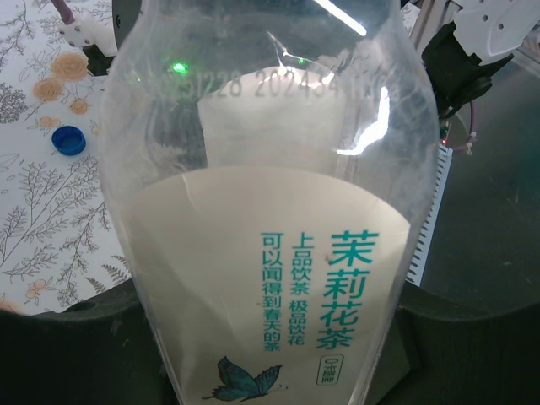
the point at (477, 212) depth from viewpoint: 48.1 cm
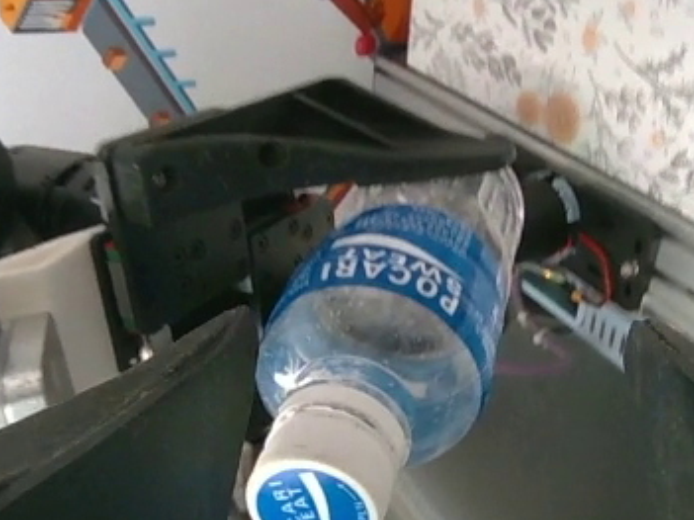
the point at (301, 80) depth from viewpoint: 79.3 cm
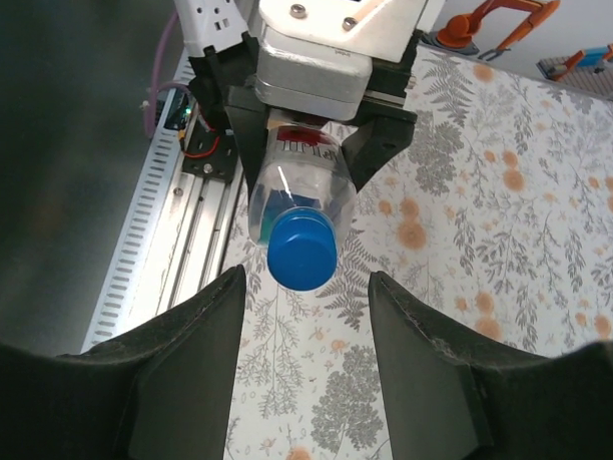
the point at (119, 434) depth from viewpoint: 5.9 cm
